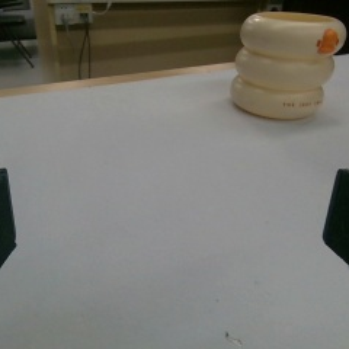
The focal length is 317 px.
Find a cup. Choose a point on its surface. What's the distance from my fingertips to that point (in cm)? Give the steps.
Where the fingertips would meet: pixel (163, 180), depth: about 11.2 cm
Cup: pixel (287, 65), depth: about 31.8 cm
Forward = object depth - fingertip depth = 31.8 - 11.2 = 20.6 cm
Right of the fingertips: about 14.4 cm
Down from the fingertips: about -11.2 cm
Total distance = sqrt(forward^2 + right^2 + down^2) = sqrt(20.6^2 + 14.4^2 + (-11.2)^2) = 27.5 cm
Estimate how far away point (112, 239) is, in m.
0.199
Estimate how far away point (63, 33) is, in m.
1.465
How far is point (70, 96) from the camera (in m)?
0.408
